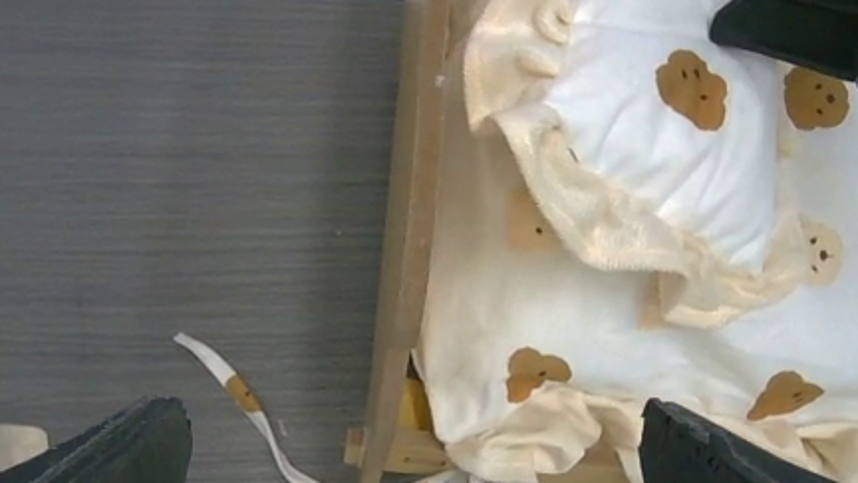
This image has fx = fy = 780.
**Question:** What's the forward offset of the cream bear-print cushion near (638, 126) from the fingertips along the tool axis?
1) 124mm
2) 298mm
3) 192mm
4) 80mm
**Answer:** 3)

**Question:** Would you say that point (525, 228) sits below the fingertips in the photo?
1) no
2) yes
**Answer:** 1)

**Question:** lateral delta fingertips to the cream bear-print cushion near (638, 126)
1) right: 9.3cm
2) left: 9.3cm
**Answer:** 1)

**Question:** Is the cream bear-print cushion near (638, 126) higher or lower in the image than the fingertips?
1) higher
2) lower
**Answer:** 1)

